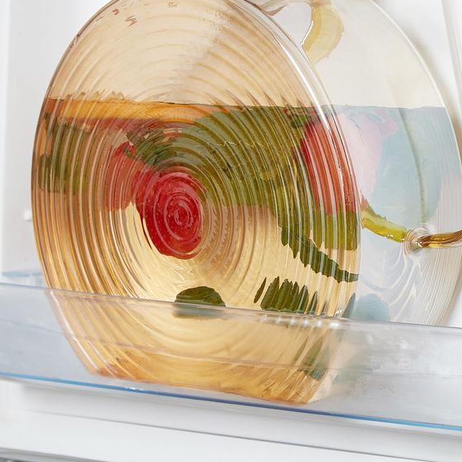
> distance camera the red strawberry slice at pixel (327, 168)
(Unit: centimetres)
It's roughly 57.4 centimetres from the lens.
> how far the glass pitcher at pixel (257, 144) from the red strawberry slice at pixel (327, 168)
(Unit: centimetres)
About 3.4 centimetres apart.
> Looking at this photo, what's the depth of the glass pitcher (centimetres)?
Its depth is about 58.6 centimetres.
> How much distance separates the camera from the spot at pixel (132, 338) (centimetres)?
I'd estimate 60.9 centimetres.
> Length of the straight line joining the spot at pixel (133, 114) and the spot at pixel (132, 338) (centimetres)?
Estimated: 10.1 centimetres.
> The spot at pixel (122, 60) is how far from the camera (centimetres)?
It's roughly 61.6 centimetres from the lens.
> Camera distance of the spot at pixel (133, 114) (centimetres)?
I'd estimate 61.5 centimetres.
